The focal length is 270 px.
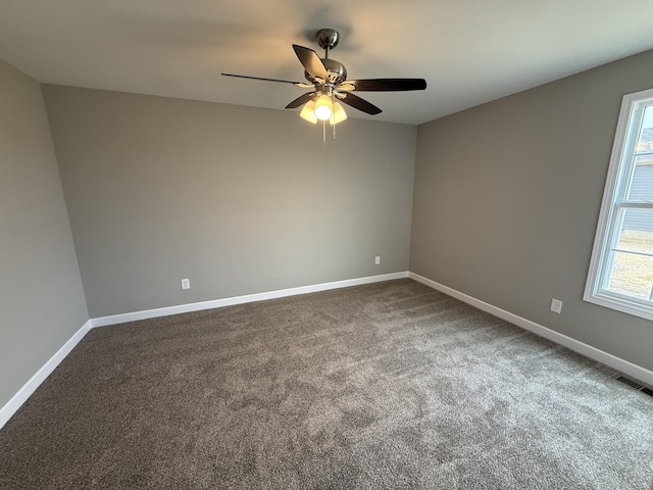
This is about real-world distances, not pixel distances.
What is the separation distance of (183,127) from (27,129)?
1.18m

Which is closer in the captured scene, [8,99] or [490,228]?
[8,99]

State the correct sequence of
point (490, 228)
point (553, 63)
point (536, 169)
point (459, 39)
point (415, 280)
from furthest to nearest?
point (415, 280) → point (490, 228) → point (536, 169) → point (553, 63) → point (459, 39)

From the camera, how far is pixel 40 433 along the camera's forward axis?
1.61 m

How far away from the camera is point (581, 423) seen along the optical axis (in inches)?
65.8

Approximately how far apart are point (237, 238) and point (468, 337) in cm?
281

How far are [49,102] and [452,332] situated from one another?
4.43 metres

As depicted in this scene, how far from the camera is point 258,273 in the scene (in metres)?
3.50

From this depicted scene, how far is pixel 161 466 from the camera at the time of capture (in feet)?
4.64

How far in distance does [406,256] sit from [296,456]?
11.4 ft

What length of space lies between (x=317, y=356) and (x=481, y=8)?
8.65ft

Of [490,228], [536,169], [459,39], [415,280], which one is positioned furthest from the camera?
[415,280]

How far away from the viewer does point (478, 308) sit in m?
3.30

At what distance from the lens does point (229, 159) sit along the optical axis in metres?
3.09

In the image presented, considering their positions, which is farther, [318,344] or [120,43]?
[318,344]

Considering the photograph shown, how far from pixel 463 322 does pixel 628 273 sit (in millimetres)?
1377

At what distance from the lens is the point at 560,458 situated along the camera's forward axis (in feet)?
4.74

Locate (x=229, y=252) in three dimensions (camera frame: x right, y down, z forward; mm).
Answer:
(-1209, 95, 3293)

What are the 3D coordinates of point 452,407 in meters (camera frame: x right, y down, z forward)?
(0.85, 1.10, 1.80)

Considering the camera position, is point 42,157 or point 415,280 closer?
point 42,157

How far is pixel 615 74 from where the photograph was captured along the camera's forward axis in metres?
2.05

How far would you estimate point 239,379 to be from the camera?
208cm

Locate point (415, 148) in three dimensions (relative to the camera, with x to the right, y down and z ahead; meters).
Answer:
(1.38, -1.49, 4.09)
